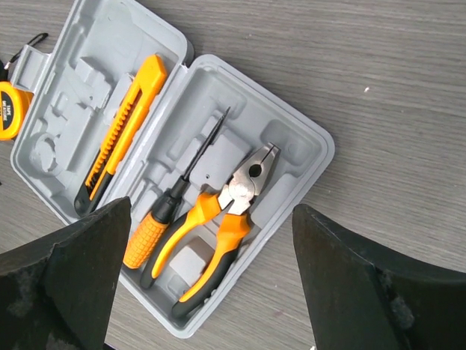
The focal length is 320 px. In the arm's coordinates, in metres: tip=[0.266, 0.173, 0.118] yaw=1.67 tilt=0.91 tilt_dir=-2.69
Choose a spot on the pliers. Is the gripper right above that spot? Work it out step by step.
Pliers: at (244, 186)
Going straight down, the gripper lands at: (261, 191)
Gap right in the picture ≈ -0.012 m
Gap up in the picture ≈ 0.002 m
Picture right, in the arm's axes = (cos(yaw), sin(yaw)) = (cos(1.67), sin(1.67)) = (-0.099, 0.995)
Picture up, in the arm's axes = (-sin(yaw), cos(yaw)) = (-0.995, -0.099)
Move = gap right * picture right + gap up * picture up = -0.012 * (-0.099, 0.995) + 0.002 * (-0.995, -0.099) = (-0.001, -0.012) m
New position = tip + move = (0.266, 0.173) + (-0.001, -0.012) = (0.265, 0.161) m
Distance to move = sqrt((-0.001)^2 + (-0.012)^2) = 0.012 m
Lined up (within 0.02 m)? 0.012 < 0.02, so yes
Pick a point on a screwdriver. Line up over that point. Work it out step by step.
Screwdriver: at (158, 219)
Going straight down, the gripper lands at: (261, 191)
Gap right in the picture ≈ -0.084 m
Gap up in the picture ≈ -0.027 m
Picture right, in the arm's axes = (cos(yaw), sin(yaw)) = (cos(1.67), sin(1.67)) = (-0.099, 0.995)
Picture up, in the arm's axes = (-sin(yaw), cos(yaw)) = (-0.995, -0.099)
Move = gap right * picture right + gap up * picture up = -0.084 * (-0.099, 0.995) + (-0.027) * (-0.995, -0.099) = (0.035, -0.081) m
New position = tip + move = (0.266, 0.173) + (0.035, -0.081) = (0.301, 0.092) m
Distance to move = sqrt(0.035^2 + (-0.081)^2) = 0.088 m
Lined up already (within 0.02 m)? 0.088 >= 0.02, so no
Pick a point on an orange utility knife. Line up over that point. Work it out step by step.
Orange utility knife: at (149, 79)
Going straight down, the gripper lands at: (261, 191)
Gap right in the picture ≈ -0.087 m
Gap up in the picture ≈ 0.083 m
Picture right, in the arm's axes = (cos(yaw), sin(yaw)) = (cos(1.67), sin(1.67)) = (-0.099, 0.995)
Picture up, in the arm's axes = (-sin(yaw), cos(yaw)) = (-0.995, -0.099)
Move = gap right * picture right + gap up * picture up = -0.087 * (-0.099, 0.995) + 0.083 * (-0.995, -0.099) = (-0.074, -0.095) m
New position = tip + move = (0.266, 0.173) + (-0.074, -0.095) = (0.192, 0.078) m
Distance to move = sqrt((-0.074)^2 + (-0.095)^2) = 0.120 m
Lined up already (within 0.02 m)? 0.120 >= 0.02, so no
